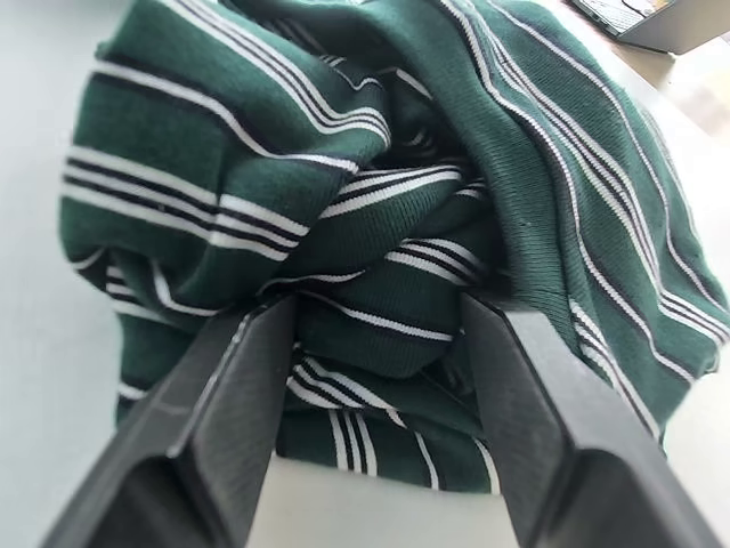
<question>In this photo, does the point at (191, 246) lie less than 0.1 m from the point the shot was taken from? Return JSON.</question>
<answer>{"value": true}</answer>
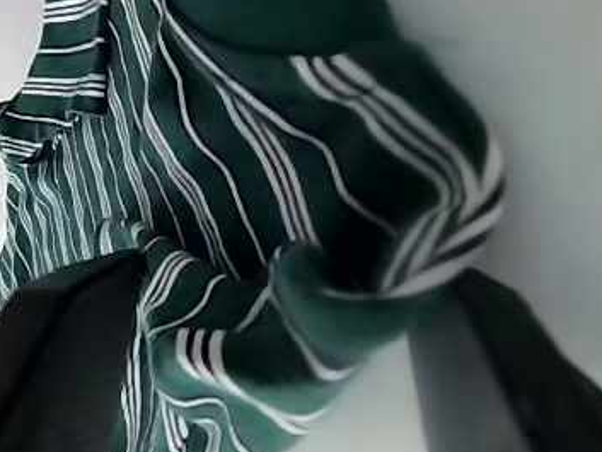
<question>In this photo, does the point at (379, 82) lie less than 0.05 m from the point the shot was taken from? Return JSON.</question>
<answer>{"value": false}</answer>
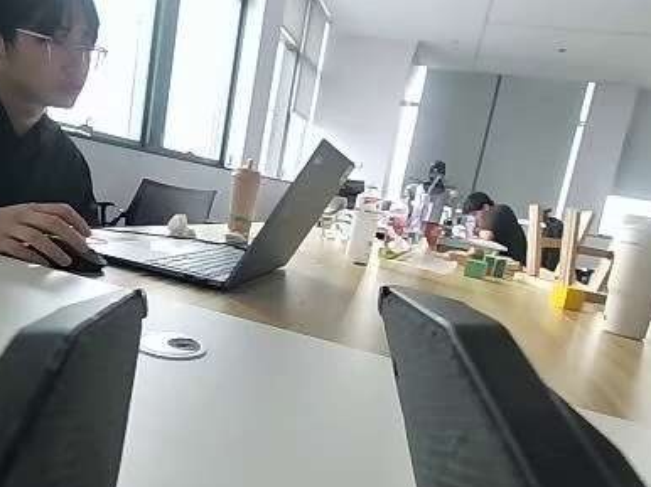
<question>In this photo, does the point at (279, 366) lie less than 0.2 m from the point the shot was taken from? Return JSON.</question>
<answer>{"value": false}</answer>
